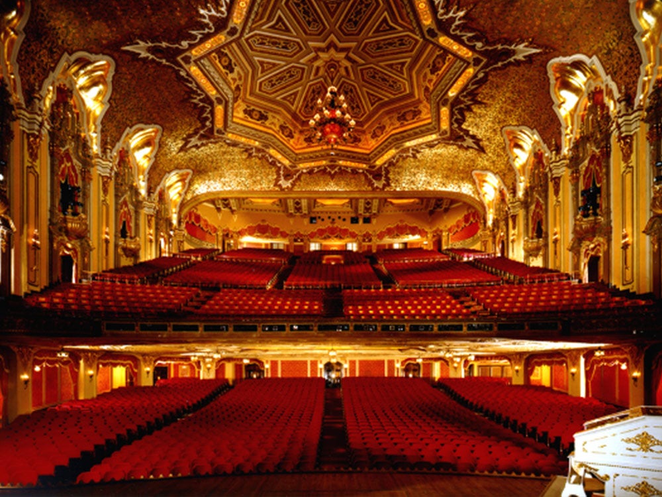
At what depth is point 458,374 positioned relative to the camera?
20.6 m

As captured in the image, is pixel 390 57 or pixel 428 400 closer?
pixel 428 400

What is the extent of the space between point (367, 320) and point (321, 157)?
1262 centimetres

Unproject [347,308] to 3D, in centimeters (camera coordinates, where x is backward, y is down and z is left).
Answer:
(-1747, 195, -55)

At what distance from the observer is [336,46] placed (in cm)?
1941

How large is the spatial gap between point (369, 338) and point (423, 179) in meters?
14.7

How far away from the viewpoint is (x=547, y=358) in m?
18.4

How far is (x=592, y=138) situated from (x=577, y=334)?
6615 mm

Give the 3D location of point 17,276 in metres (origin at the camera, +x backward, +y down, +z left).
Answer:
(-12.77, 0.67, 7.47)

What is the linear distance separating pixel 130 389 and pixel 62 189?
20.8 ft

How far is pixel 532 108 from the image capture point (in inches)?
758

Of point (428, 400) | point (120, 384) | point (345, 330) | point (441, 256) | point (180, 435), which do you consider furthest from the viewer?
point (441, 256)

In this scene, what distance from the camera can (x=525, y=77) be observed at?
17.8 metres

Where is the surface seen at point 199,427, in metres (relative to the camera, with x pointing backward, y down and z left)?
(-9.24, 3.08, 2.27)

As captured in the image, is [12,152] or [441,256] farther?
[441,256]

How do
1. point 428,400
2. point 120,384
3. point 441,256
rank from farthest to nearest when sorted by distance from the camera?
point 441,256
point 120,384
point 428,400

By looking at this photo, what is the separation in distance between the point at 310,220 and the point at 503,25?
69.6ft

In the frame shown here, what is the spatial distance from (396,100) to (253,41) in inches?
266

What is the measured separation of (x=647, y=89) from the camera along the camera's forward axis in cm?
1354

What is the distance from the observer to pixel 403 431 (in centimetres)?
845

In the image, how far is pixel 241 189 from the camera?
28.8 m

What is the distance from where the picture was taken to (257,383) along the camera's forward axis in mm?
17031

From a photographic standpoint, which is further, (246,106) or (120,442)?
(246,106)
